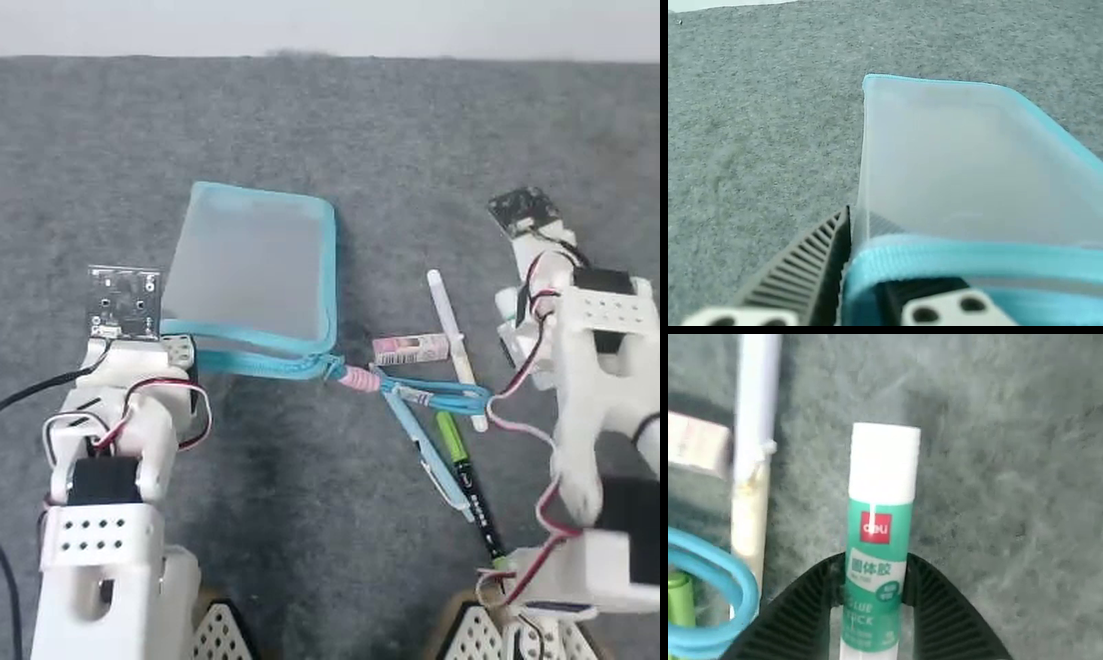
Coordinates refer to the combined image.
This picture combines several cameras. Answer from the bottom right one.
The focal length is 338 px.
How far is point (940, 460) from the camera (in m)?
0.142
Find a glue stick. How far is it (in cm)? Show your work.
Pixel: (876, 555)
Opposite edges: (845, 552), (906, 557)
Size in the image = sqrt((906 - 845)^2 + (557 - 552)^2) = 61 px
Physical size: about 2.2 cm
Depth = focal length * physical size / size in the image = 338 * 2.2 / 61 = 12.2 cm
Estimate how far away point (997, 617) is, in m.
0.160
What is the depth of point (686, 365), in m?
0.128
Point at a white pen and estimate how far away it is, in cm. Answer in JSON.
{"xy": [752, 442], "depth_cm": 12.8}
